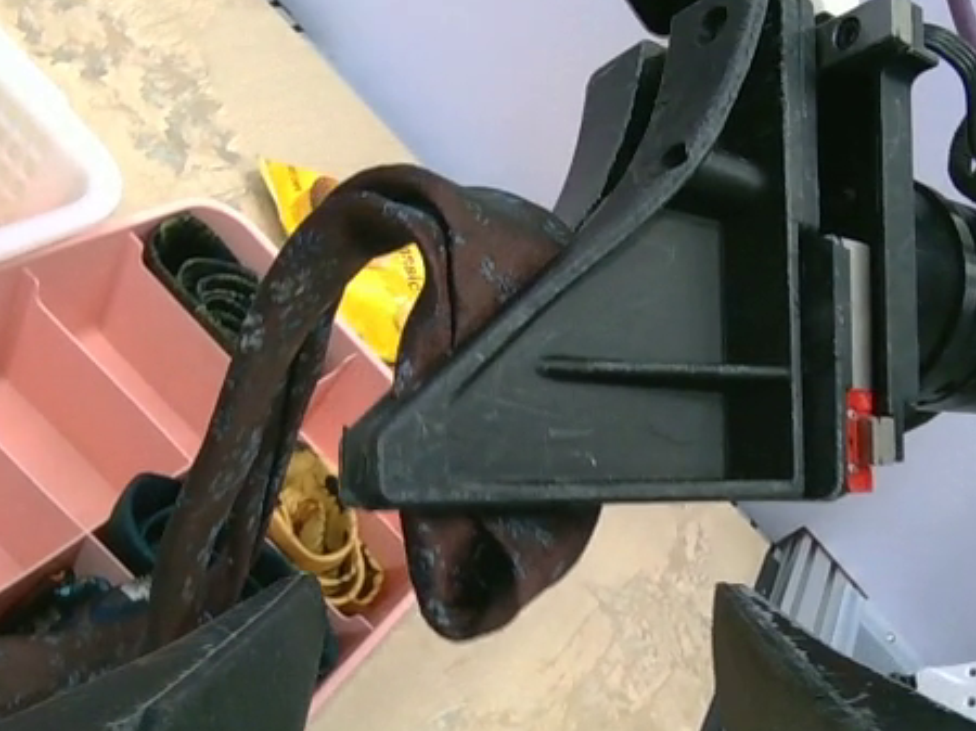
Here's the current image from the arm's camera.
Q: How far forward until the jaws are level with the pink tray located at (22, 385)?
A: The pink tray located at (22, 385): 8.8in.
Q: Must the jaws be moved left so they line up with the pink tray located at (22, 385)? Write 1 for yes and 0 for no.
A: 1
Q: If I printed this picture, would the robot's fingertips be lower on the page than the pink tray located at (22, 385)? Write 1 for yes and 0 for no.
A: 1.
